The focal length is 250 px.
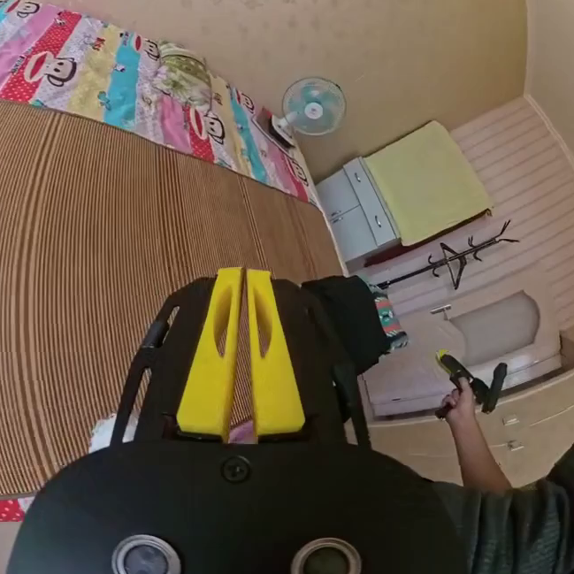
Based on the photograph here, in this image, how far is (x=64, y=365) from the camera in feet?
0.927

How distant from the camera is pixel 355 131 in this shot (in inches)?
70.02

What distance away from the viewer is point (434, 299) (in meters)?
2.171

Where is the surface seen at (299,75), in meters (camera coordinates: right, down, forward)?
(0.125, -1.233, 1.145)

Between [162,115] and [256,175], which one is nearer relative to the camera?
[162,115]

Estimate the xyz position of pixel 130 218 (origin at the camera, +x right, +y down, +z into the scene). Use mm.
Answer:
(-333, -149, 449)

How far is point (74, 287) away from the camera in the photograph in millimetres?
326

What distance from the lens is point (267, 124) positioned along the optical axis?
1.227 metres

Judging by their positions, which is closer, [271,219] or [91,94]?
[91,94]

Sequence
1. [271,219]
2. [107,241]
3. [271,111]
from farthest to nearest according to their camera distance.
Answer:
1. [271,111]
2. [271,219]
3. [107,241]

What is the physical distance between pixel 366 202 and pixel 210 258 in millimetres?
1835

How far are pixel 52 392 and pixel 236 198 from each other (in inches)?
28.68

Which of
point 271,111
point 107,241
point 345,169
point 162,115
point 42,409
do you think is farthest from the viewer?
point 345,169

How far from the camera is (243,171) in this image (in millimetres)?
865

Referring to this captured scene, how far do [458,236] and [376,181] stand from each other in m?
0.945

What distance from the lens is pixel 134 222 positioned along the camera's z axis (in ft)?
1.501

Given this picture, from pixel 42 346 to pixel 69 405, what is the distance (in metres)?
0.108

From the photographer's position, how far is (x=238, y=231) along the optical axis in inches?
28.84

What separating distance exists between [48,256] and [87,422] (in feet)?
0.969

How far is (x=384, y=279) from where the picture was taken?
2424mm

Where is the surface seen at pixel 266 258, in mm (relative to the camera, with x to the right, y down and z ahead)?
(-66, -93, 811)

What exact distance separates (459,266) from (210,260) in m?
2.307

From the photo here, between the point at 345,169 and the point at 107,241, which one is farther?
the point at 345,169
